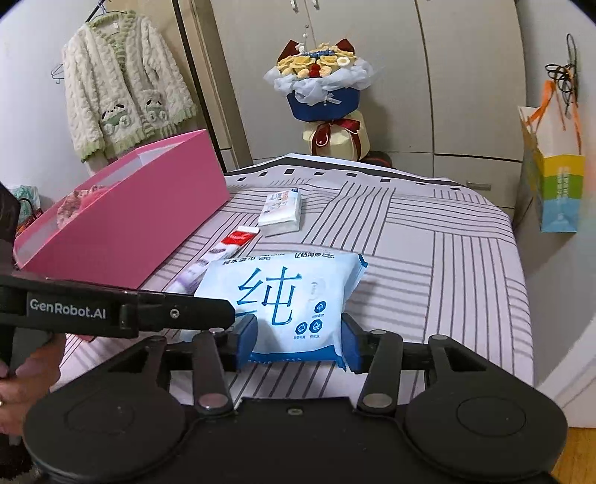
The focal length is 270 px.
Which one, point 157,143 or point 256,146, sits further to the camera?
point 256,146

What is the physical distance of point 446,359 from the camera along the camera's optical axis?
0.232 ft

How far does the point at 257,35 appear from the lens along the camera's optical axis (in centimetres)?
73.9

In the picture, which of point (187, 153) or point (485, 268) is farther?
point (187, 153)

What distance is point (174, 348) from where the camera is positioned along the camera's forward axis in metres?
0.09

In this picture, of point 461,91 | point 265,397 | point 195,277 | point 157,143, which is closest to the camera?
point 265,397

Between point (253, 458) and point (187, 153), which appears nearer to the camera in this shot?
point (253, 458)

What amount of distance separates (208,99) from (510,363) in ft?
4.44

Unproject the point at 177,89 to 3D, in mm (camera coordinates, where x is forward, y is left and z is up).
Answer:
(951, 503, 725)

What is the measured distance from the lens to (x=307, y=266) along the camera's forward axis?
172mm

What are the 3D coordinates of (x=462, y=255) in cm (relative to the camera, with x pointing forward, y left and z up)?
(22.9, -15.9, 0.3)

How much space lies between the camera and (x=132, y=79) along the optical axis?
2.687 feet

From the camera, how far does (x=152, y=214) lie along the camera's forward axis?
28.4cm

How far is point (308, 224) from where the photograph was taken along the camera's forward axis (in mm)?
303

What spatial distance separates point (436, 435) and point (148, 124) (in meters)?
1.24

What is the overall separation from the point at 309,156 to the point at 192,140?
0.25 m

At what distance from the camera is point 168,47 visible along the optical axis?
86.1 cm

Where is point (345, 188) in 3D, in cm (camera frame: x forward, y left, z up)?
(37.5, -7.0, 9.8)

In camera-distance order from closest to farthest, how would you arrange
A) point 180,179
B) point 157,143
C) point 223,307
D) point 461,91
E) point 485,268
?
point 223,307 < point 485,268 < point 180,179 < point 157,143 < point 461,91

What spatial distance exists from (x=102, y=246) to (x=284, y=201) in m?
0.21

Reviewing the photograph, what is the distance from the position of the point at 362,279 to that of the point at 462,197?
20.3 centimetres

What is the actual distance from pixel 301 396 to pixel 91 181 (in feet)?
1.49

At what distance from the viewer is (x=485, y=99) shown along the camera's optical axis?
616 mm
